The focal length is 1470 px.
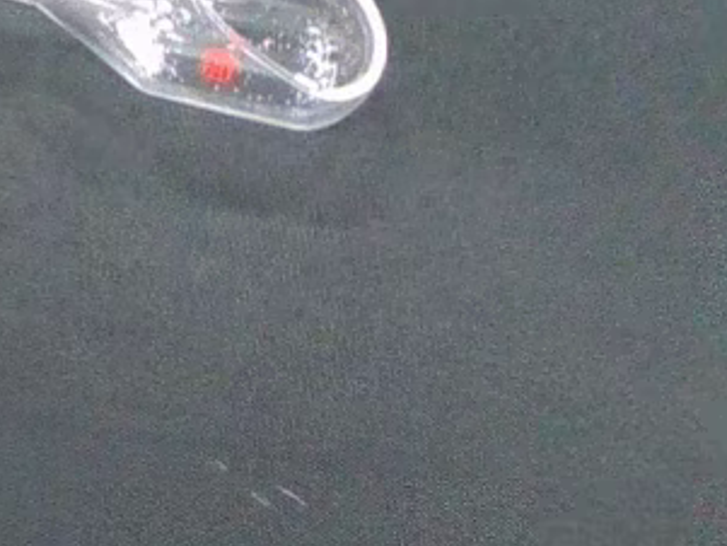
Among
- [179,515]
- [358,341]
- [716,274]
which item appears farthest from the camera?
[716,274]

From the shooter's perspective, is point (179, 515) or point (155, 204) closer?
point (179, 515)

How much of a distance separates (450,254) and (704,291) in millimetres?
55

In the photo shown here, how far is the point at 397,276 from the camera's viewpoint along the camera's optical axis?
0.303 m

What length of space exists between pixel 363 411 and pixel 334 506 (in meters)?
0.020

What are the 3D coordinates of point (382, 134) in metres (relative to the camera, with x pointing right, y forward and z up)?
(0.004, 0.317, 0.030)

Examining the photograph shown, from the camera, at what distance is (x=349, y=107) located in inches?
12.17

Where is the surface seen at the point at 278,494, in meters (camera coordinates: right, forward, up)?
(-0.016, 0.277, -0.042)

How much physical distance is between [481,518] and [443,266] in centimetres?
5.3

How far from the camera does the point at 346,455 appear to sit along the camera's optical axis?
0.283 metres

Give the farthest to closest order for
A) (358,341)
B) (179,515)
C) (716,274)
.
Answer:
(716,274)
(358,341)
(179,515)

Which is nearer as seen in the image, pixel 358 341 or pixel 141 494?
pixel 141 494

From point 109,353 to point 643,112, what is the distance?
13.4 centimetres

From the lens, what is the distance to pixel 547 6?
34.3 cm

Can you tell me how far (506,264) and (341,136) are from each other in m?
0.044

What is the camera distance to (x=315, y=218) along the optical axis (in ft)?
0.998

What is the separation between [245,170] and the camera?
305mm

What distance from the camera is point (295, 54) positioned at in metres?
0.307

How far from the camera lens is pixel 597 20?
1.129ft

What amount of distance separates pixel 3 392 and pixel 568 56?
149mm

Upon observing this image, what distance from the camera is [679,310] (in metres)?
0.315

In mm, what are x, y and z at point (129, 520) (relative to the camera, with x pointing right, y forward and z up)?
(-43, 267, -46)
